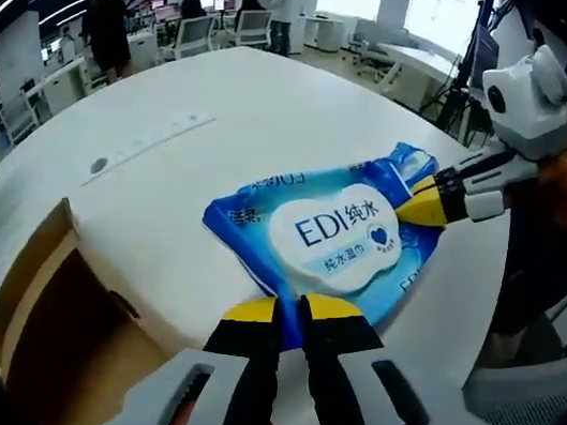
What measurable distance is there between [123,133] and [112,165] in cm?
10.7

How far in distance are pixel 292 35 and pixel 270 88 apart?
376.4cm

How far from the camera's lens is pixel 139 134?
1.191 ft

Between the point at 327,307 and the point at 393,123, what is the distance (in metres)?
0.479

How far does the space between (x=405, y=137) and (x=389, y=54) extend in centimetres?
179.8

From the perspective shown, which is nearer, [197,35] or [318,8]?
[197,35]

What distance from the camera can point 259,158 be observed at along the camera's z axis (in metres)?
0.330

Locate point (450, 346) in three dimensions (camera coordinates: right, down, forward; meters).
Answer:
(0.183, 0.156, 0.168)

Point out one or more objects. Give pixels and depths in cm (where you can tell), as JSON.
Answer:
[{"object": "open shoe box", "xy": [55, 318]}, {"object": "smooth white round table", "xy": [232, 102], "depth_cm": 44.3}]

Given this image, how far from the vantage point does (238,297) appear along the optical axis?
0.679ft

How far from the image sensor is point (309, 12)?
11.329 feet

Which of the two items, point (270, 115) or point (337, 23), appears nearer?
point (270, 115)

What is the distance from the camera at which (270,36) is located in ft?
8.861

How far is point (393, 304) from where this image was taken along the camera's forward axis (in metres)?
0.133

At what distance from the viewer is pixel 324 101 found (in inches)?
18.52

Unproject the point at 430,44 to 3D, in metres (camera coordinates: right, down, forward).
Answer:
(2.843, -3.227, 2.781)

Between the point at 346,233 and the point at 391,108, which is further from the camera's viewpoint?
the point at 391,108

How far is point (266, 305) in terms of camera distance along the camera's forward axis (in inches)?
3.92
